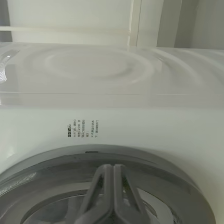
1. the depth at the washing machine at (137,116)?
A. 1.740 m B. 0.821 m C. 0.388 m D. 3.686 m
C
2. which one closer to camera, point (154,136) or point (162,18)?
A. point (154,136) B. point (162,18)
A
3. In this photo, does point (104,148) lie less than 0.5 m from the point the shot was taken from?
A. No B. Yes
B
